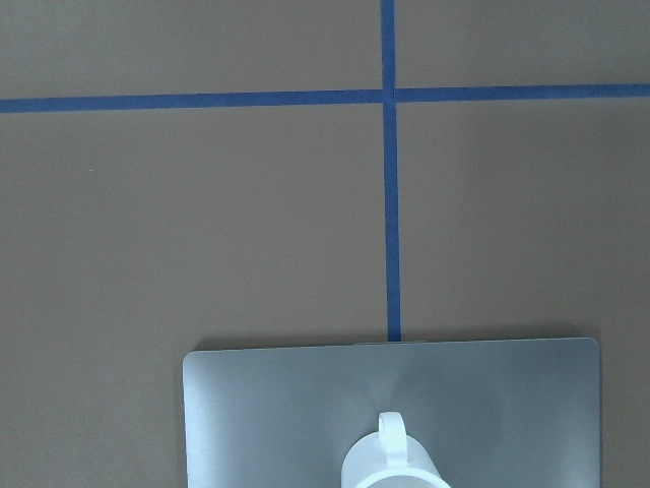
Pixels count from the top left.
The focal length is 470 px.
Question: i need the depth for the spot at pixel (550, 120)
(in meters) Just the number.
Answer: 0.348

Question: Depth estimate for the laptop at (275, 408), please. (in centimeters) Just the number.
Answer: 34.6

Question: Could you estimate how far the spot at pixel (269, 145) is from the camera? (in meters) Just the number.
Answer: 0.348

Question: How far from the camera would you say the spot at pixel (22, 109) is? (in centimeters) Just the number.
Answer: 34.7

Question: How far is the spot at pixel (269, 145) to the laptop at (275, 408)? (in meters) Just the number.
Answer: 0.193

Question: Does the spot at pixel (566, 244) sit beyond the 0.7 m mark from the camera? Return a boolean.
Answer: false

